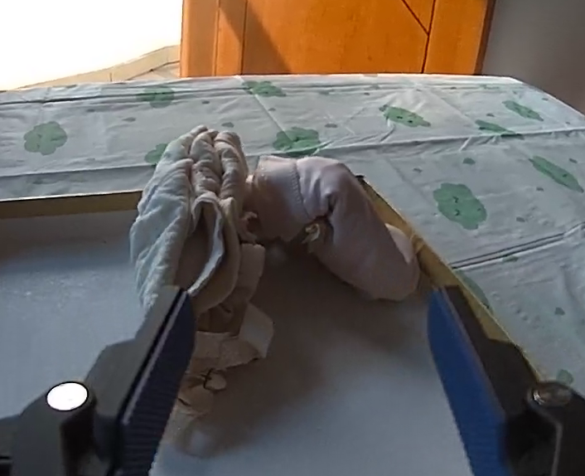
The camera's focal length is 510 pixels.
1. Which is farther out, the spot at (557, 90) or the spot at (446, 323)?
The spot at (557, 90) is further away.
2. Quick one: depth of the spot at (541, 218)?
The spot at (541, 218) sits about 35.2 centimeters away.
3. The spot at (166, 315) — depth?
That's 9.4 centimeters.
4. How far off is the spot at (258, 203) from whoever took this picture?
It's 25.6 centimeters away.
